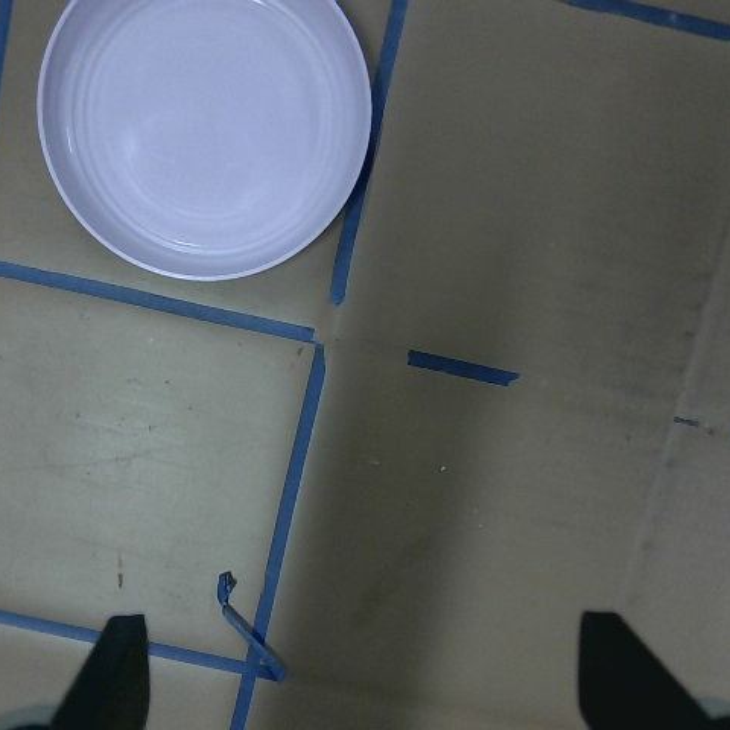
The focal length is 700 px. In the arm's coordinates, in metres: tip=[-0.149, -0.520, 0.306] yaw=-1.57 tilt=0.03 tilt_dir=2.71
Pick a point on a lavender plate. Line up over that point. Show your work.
Lavender plate: pixel (204, 134)
Spot straight below the gripper: (337, 391)
Gap right in the picture ≈ -0.083 m
Gap up in the picture ≈ 0.165 m
Picture right, in the arm's axes = (cos(yaw), sin(yaw)) = (cos(-1.57), sin(-1.57)) = (0.001, -1.000)
Picture up, in the arm's axes = (-sin(yaw), cos(yaw)) = (1.000, 0.001)
Move = gap right · picture right + gap up · picture up = -0.083 · (0.001, -1.000) + 0.165 · (1.000, 0.001) = (0.165, 0.083) m
Goal = tip + move = (-0.149, -0.520) + (0.165, 0.083) = (0.016, -0.437) m
Length of the move = √(0.165² + 0.083²) = 0.185 m
Lined up before the move (within 0.02 m)? 0.185 ≥ 0.02, so no
